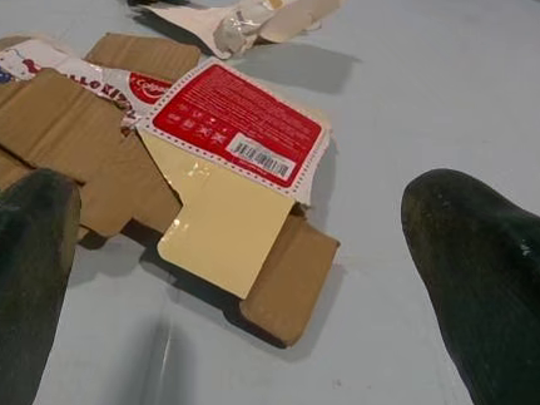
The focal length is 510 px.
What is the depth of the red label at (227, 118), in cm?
26.4
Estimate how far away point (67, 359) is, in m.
0.172
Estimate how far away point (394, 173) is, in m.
0.290
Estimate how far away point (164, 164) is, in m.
0.228
